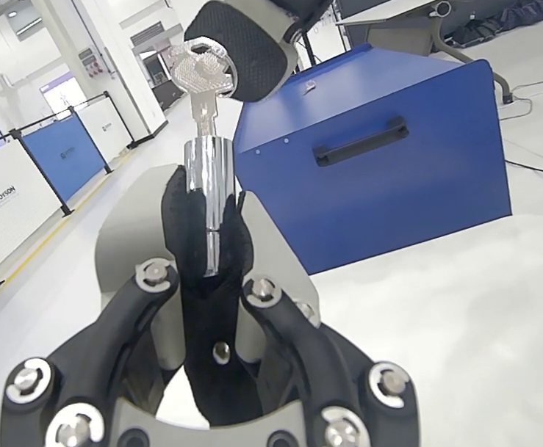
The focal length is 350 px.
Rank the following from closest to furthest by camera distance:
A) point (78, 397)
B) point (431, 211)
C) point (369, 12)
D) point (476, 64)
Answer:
point (78, 397) < point (476, 64) < point (431, 211) < point (369, 12)

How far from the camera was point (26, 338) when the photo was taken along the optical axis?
1.90 meters

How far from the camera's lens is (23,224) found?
10.882 feet

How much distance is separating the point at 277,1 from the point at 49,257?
11.241ft

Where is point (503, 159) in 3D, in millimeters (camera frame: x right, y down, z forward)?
(353, -98, 582)

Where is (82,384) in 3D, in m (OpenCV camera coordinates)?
(-0.039, 0.034, 0.069)

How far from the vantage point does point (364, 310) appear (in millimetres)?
505

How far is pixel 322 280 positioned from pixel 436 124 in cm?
29.2

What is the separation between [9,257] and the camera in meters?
3.12

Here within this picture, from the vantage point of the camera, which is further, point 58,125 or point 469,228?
point 58,125

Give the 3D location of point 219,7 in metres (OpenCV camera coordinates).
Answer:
(-0.025, -0.110, 0.169)

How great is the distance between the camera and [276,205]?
0.62m

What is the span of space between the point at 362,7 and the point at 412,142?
12.886 feet

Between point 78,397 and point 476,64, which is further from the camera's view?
point 476,64

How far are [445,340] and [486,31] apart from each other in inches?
166.86

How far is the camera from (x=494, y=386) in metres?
0.37

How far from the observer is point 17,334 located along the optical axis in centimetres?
196.3

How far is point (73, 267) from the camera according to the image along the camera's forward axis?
99.22 inches

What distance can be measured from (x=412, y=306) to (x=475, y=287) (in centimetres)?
7.8

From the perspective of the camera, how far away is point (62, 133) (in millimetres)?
4321

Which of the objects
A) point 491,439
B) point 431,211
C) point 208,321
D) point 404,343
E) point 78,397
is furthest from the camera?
point 431,211

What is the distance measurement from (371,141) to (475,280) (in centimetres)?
23.2

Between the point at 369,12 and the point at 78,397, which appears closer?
the point at 78,397
